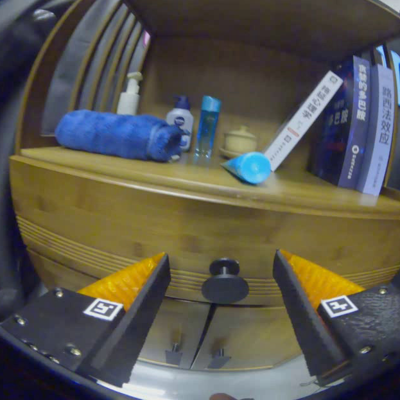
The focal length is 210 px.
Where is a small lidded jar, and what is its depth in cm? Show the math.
Position in the image: (240, 139)
Opposite edges: (223, 145), (255, 136)
Apparent size = √((255 − 223)² + (145 − 136)²) = 33 px
Real size ≈ 6.9 cm
Depth = focal length × real size ÷ apparent size = 210 × 6.9 ÷ 33 = 43.9 cm
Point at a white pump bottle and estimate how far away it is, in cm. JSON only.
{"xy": [129, 95], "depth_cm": 38.9}
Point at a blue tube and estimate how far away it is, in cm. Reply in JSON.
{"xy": [248, 167], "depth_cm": 19.6}
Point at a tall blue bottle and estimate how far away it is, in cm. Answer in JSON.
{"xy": [207, 125], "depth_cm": 41.9}
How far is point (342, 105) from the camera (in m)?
0.313
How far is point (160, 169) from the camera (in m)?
0.205
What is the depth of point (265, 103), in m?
0.495
